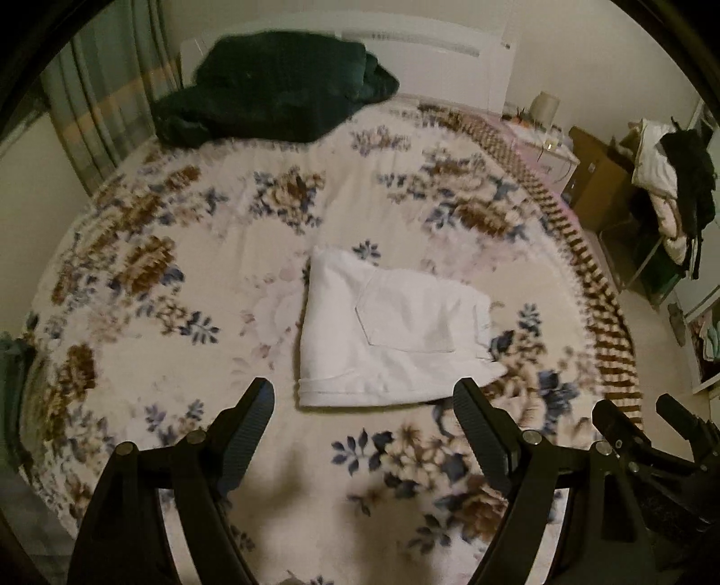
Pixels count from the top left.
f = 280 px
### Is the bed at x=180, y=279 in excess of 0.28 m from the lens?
yes

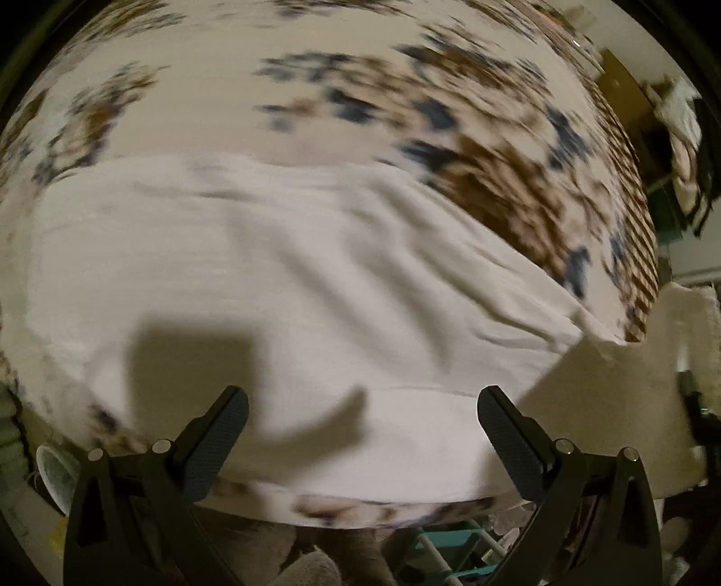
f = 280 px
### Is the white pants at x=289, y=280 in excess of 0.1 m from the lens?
yes

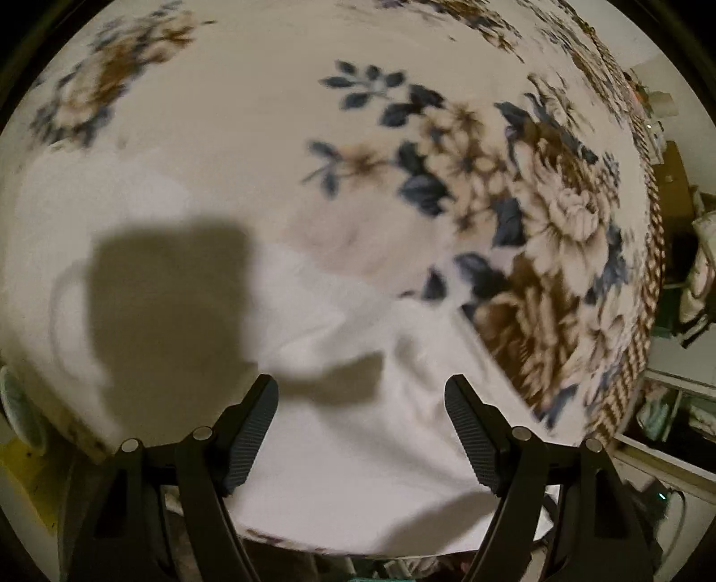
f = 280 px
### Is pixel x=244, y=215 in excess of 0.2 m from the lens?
no

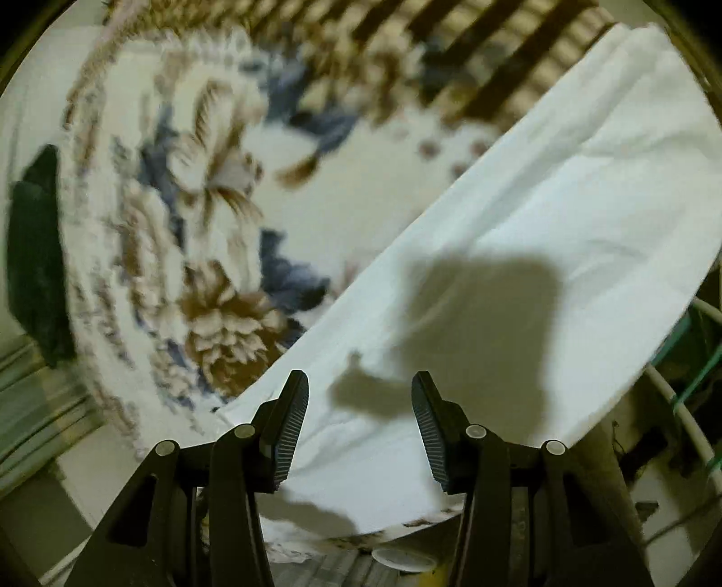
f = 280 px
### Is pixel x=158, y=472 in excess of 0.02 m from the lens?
yes

